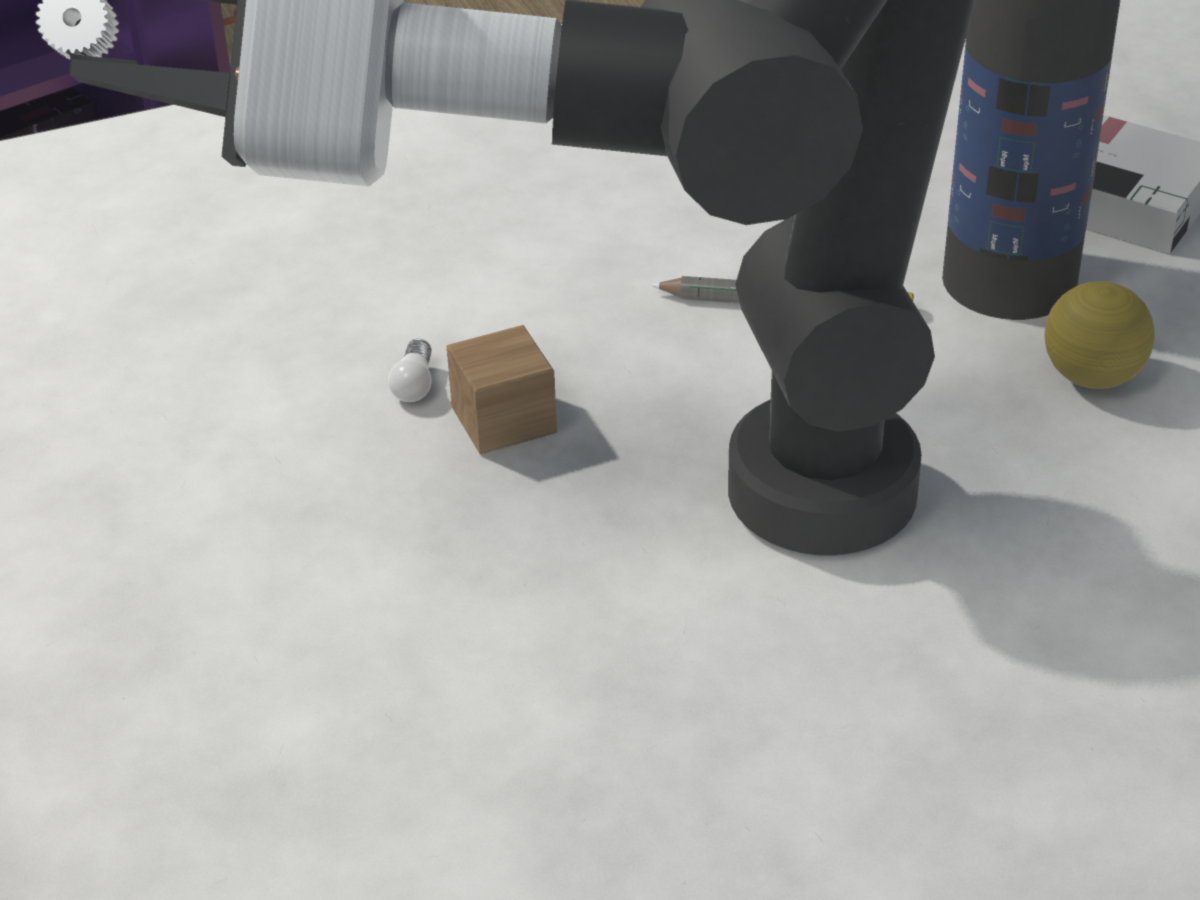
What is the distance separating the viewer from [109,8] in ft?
2.67

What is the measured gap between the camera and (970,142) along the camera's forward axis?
1130mm

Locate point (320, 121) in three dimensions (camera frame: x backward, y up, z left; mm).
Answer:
(-786, 122, 103)

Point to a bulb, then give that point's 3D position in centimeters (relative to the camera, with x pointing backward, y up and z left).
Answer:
(412, 372), at (-112.0, 4.1, 9.9)

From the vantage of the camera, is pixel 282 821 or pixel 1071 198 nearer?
pixel 282 821

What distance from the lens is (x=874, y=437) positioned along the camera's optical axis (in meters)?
1.02

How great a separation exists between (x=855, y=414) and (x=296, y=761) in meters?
0.30

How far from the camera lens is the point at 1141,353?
1.10m

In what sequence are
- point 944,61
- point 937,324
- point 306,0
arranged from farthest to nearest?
1. point 937,324
2. point 944,61
3. point 306,0

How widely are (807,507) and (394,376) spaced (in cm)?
24.3

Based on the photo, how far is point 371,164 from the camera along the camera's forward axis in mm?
798

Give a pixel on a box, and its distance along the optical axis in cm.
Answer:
(1144,185), 122.7 cm

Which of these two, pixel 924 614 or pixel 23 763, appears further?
pixel 924 614

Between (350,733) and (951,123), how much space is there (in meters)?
0.61

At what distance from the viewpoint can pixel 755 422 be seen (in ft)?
3.48

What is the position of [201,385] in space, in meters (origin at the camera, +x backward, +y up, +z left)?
(-1.149, 0.035, 0.216)

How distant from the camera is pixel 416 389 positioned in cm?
112.1

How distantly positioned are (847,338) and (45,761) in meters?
0.41

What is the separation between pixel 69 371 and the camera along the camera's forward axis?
3.811ft
